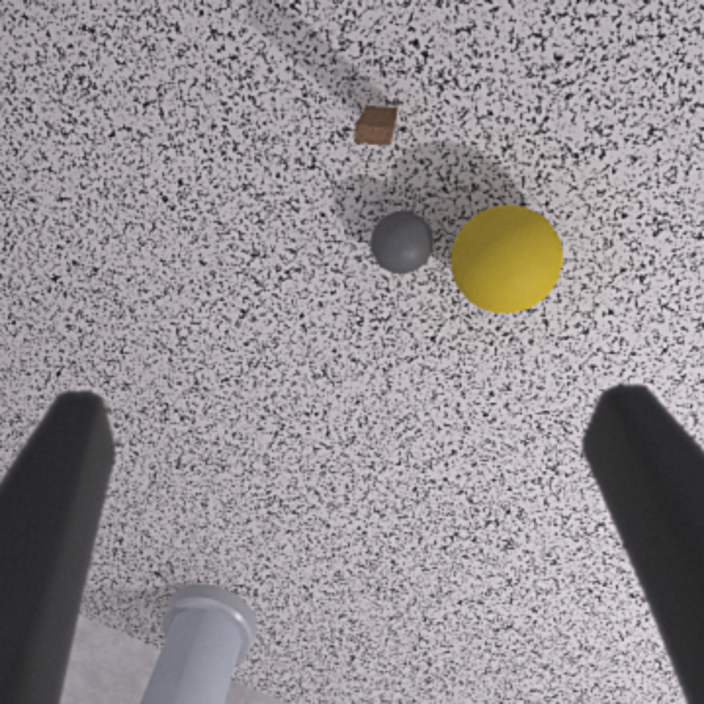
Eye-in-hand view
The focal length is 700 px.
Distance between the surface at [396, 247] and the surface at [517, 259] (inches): 2.9in
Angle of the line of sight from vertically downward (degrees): 28°
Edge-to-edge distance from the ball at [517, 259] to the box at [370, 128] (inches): 2.8in
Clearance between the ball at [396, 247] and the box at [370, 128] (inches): 2.0in
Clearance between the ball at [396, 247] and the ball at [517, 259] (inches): 0.5in
